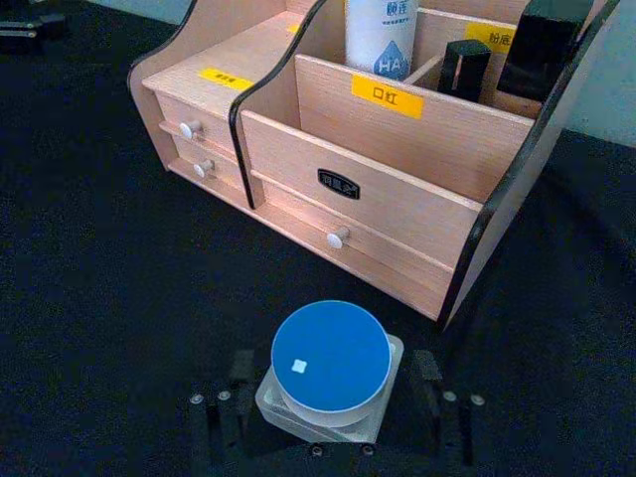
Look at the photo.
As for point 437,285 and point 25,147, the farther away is point 25,147.
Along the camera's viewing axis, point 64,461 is 20.2 centimeters out.
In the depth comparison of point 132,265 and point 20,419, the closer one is point 20,419.
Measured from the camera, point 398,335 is 23.7 centimeters away.
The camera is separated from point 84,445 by 20.7 centimeters.
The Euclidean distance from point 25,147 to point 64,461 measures 33.5 centimeters.
